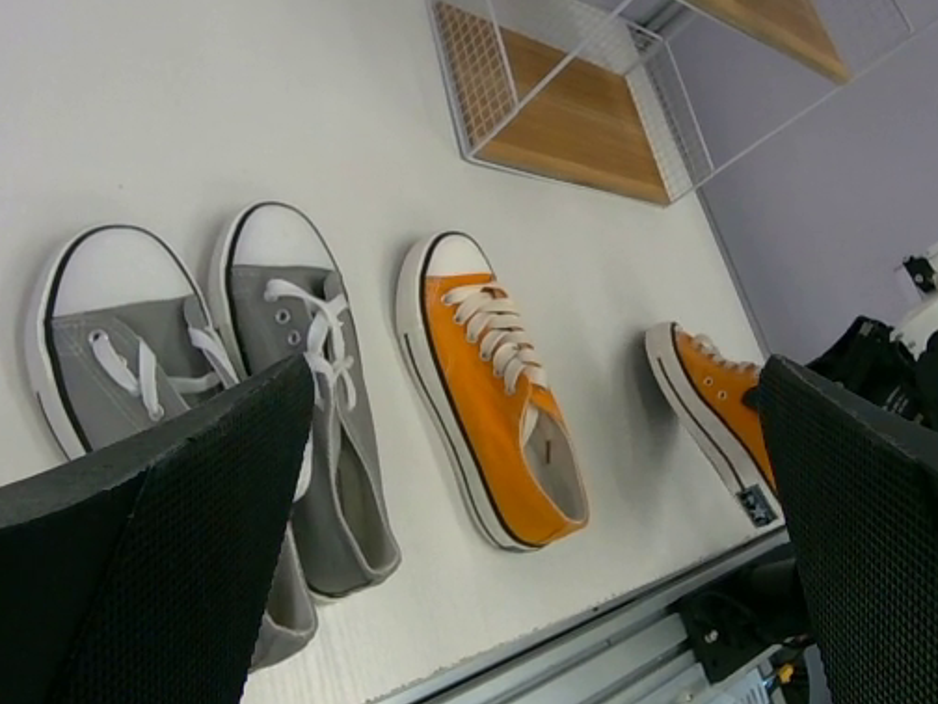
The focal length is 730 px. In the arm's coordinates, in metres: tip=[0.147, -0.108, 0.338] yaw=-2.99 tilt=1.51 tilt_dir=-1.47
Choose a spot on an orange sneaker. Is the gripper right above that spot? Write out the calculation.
Orange sneaker: at (477, 369)
Going straight down, the gripper lands at: (121, 628)
Gap right in the picture: about 0.168 m
Gap up in the picture: about 0.182 m
Picture right, in the arm's axes = (cos(yaw), sin(yaw)) = (cos(-2.99), sin(-2.99)) = (-0.989, -0.151)
Picture up, in the arm's axes = (-sin(yaw), cos(yaw)) = (0.151, -0.989)
Move = gap right * picture right + gap up * picture up = 0.168 * (-0.989, -0.151) + 0.182 * (0.151, -0.989) = (-0.139, -0.205) m
Target = tip + move = (0.147, -0.108) + (-0.139, -0.205) = (0.008, -0.313) m
Distance to move = sqrt((-0.139)^2 + (-0.205)^2) = 0.248 m
Lined up (within 0.02 m)? 0.248 >= 0.02, so no
